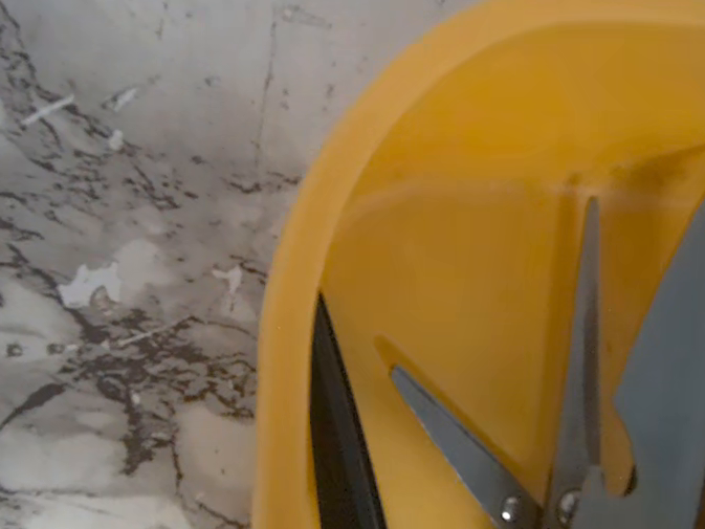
* **the surface at [642, 199] depth estimate:** 17.0 centimetres.
* **Distance (the surface at [592, 167], the surface at [22, 314]):** 12.6 centimetres.
* **sensor-to-surface at [592, 167] distance:** 16.5 centimetres.
* **distance camera to the surface at [20, 202]:** 13.5 centimetres.
* **d(the surface at [642, 199], the surface at [123, 128]):** 11.6 centimetres.
* **the surface at [282, 194] camera distance:** 15.3 centimetres.
* **camera range to the surface at [84, 331]:** 13.8 centimetres.
